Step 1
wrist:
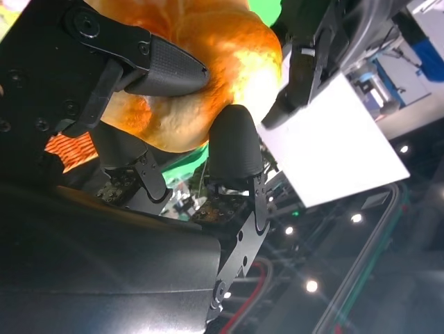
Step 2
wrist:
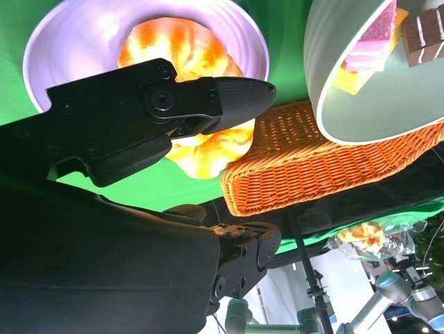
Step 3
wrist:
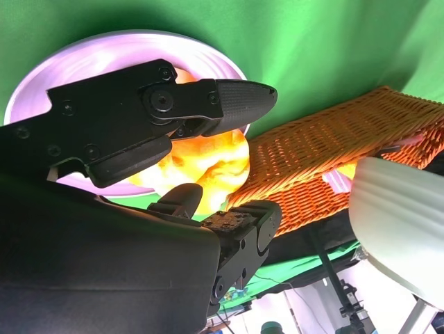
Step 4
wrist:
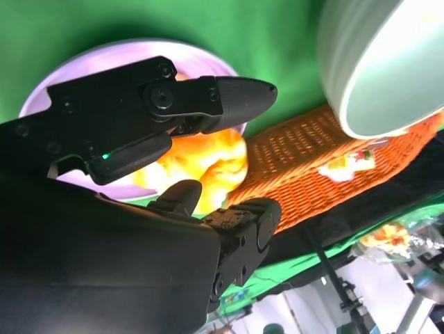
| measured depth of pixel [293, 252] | 3 feet |
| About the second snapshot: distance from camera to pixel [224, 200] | 3 feet |
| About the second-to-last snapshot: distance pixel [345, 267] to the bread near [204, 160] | 4 feet |
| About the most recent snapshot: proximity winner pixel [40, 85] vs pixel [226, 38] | pixel [40, 85] |
